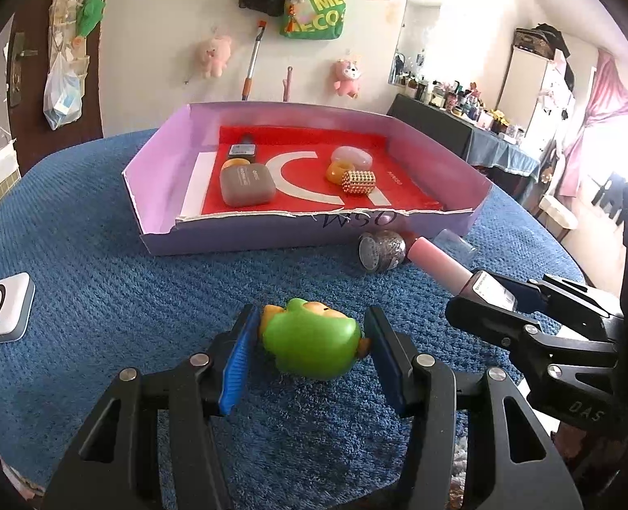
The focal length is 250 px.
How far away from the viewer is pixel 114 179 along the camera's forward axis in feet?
0.729

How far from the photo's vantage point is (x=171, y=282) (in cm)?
14.5

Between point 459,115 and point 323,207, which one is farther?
point 459,115

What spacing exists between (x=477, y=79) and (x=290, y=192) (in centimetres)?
230.6

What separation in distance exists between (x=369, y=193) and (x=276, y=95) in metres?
1.244

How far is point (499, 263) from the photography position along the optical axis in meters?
0.224

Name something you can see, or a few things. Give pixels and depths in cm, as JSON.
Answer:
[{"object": "green rubber toy", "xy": [311, 345], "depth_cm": 9.1}, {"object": "gold beaded cube", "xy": [357, 182], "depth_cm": 25.1}, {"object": "small dark bottle", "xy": [242, 149], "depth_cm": 26.6}, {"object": "grey case", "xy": [248, 186], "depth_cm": 20.6}, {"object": "glitter jar", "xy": [381, 251], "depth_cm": 17.1}, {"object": "pink pebble", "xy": [351, 157], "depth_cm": 29.5}]

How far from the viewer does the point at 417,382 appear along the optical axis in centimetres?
6.8

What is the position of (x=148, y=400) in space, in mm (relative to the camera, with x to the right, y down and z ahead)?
(-53, 48, 59)

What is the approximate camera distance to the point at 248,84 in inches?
39.46

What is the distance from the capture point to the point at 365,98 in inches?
53.05

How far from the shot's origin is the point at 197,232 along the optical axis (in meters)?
0.145

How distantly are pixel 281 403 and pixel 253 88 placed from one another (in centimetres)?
141.5

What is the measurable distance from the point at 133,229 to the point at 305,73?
137.6 cm

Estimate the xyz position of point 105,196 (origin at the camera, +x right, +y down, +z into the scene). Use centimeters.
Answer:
(-22.3, -6.1, 19.8)

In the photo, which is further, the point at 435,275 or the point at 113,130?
the point at 113,130

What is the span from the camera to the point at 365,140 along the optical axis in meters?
0.360

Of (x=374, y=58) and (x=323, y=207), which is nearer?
(x=323, y=207)
